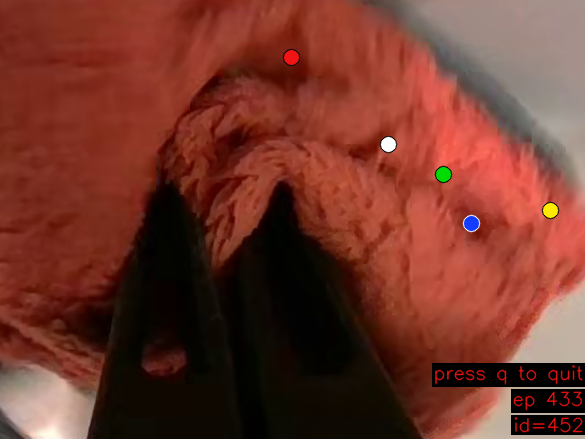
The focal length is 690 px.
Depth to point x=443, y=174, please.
11.3 cm.
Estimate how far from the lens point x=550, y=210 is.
12.0 cm.
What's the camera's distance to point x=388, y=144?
11.1 cm.
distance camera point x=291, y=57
10.9 cm.
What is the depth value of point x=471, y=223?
11.6 cm.
